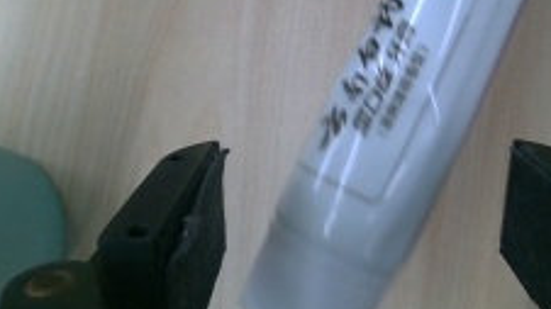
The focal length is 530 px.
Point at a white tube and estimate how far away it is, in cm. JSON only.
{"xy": [369, 173], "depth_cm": 10.7}
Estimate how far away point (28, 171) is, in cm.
19.5
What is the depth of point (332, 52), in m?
0.19
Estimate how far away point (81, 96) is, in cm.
20.9
